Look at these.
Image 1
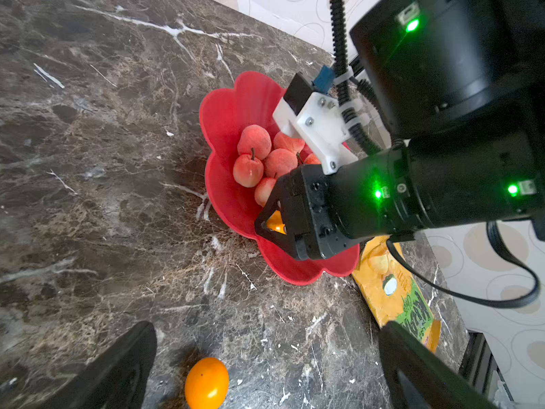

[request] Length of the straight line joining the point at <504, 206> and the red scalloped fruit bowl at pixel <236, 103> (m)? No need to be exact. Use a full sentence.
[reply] The estimated distance from the red scalloped fruit bowl at pixel <236, 103> to the point at <504, 206> is 0.25 meters.
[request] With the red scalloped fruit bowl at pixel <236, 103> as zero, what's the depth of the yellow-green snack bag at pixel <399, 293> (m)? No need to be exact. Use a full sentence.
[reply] The additional distance from the camera to the yellow-green snack bag at pixel <399, 293>, beyond the red scalloped fruit bowl at pixel <236, 103>, is 0.11 meters.
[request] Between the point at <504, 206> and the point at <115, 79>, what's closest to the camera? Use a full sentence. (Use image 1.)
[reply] Between the point at <504, 206> and the point at <115, 79>, the one that comes first in depth is the point at <504, 206>.
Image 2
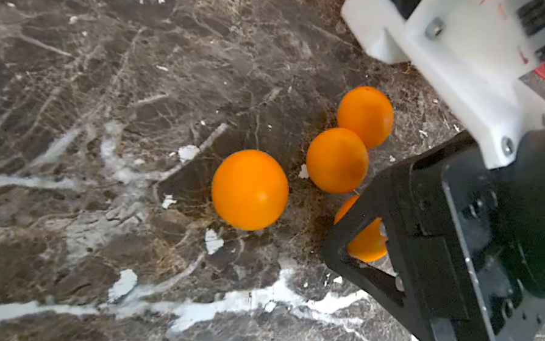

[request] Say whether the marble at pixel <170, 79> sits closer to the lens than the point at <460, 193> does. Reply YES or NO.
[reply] NO
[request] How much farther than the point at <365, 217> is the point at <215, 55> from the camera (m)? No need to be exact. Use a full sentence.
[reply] The additional distance from the camera to the point at <215, 55>, beyond the point at <365, 217>, is 0.05 meters.
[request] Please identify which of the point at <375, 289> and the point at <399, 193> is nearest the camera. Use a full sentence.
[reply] Between the point at <375, 289> and the point at <399, 193>, the one more in the foreground is the point at <399, 193>.
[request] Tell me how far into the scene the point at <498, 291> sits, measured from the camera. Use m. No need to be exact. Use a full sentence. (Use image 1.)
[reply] The point at <498, 291> sits 0.54 meters from the camera.
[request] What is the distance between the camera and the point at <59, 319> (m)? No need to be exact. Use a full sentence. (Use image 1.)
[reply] The camera sees the point at <59, 319> at a depth of 0.15 meters.
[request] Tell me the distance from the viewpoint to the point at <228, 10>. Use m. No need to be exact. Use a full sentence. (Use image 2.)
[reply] The z-distance from the camera to the point at <228, 10> is 0.22 meters.
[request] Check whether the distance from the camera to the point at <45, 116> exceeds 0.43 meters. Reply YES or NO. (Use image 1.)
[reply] NO
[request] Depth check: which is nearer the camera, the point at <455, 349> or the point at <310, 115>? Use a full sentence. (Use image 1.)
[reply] The nearer to the camera, of the point at <455, 349> and the point at <310, 115>, is the point at <310, 115>.
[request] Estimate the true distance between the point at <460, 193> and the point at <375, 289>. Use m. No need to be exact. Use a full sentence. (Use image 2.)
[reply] The point at <375, 289> lies at a distance from the point at <460, 193> of about 0.07 meters.
